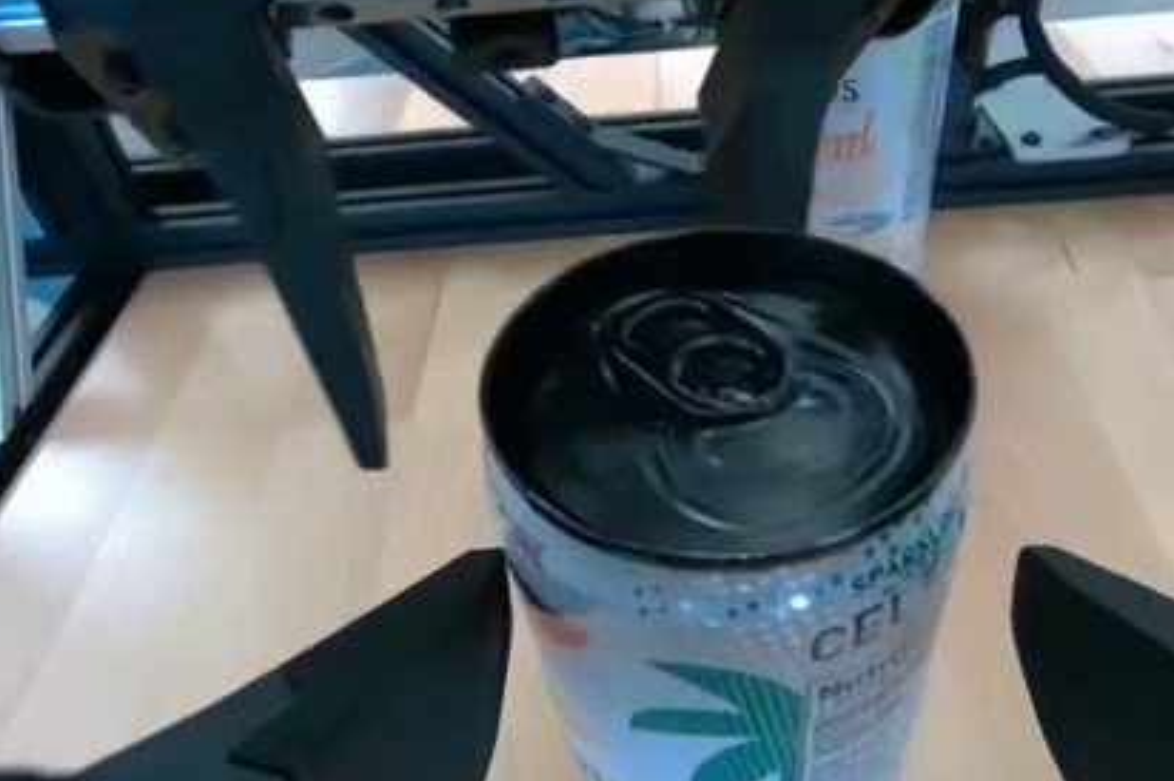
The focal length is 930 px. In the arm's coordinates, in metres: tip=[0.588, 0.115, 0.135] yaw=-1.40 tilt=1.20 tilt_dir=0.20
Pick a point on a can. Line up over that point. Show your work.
Can: at (722, 577)
Spot straight below the gripper: (764, 589)
Gap right in the image: about -0.004 m
Gap up in the image: about -0.012 m
Image right, in the arm's axes = (cos(yaw), sin(yaw)) = (cos(-1.40), sin(-1.40)) = (0.170, -0.985)
Image up, in the arm's axes = (-sin(yaw), cos(yaw)) = (0.985, 0.170)
Move = gap right * image right + gap up * image up = -0.004 * (0.170, -0.985) + (-0.012) * (0.985, 0.170) = (-0.013, 0.002) m
Target = tip + move = (0.588, 0.115) + (-0.013, 0.002) = (0.575, 0.117) m
Length of the move = sqrt((-0.013)^2 + 0.002^2) = 0.013 m
Lined up before the move (within 0.02 m)? 0.013 < 0.02, so yes
